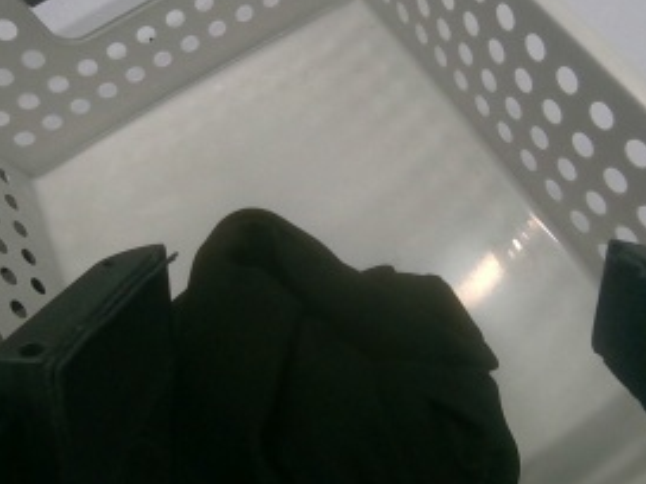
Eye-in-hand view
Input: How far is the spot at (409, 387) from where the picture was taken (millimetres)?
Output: 122 millimetres
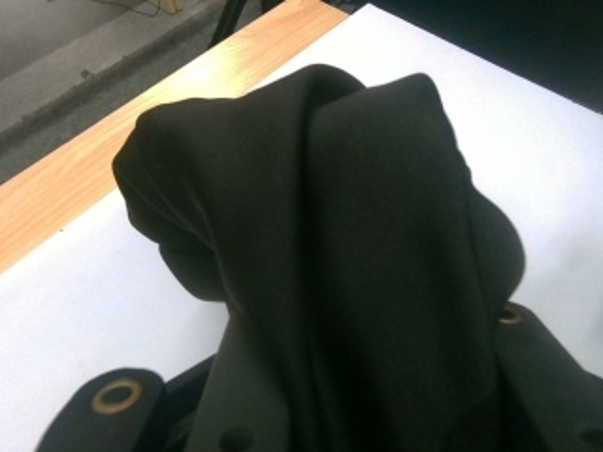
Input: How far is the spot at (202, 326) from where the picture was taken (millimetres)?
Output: 275 millimetres
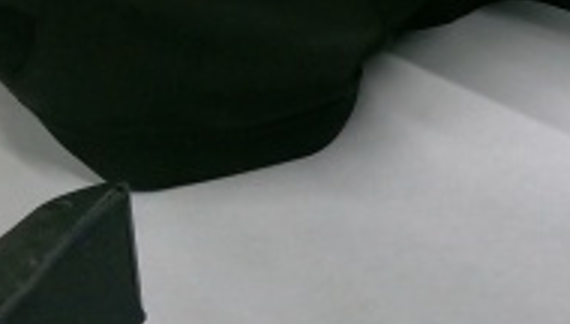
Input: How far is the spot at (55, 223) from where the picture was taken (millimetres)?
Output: 77 millimetres
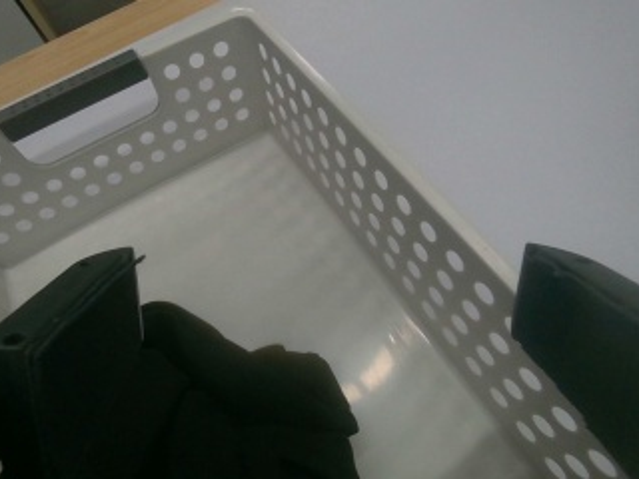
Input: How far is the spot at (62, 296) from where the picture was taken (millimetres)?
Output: 70 millimetres
